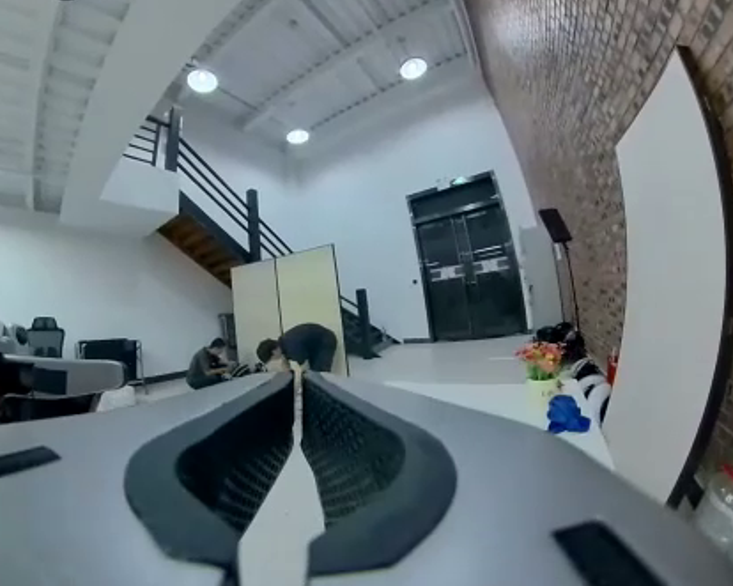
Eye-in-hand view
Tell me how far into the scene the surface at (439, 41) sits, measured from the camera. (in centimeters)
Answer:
424.8 cm, roughly.
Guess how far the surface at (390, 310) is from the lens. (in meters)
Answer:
Roughly 6.261 m from the viewpoint.
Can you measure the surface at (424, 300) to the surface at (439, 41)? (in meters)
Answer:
5.597 m or so.
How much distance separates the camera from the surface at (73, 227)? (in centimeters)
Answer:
Looks like 235.5 cm.
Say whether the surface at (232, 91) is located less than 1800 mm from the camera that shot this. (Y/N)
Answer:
N
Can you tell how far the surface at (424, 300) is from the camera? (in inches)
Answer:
Depth: 234.4 in.
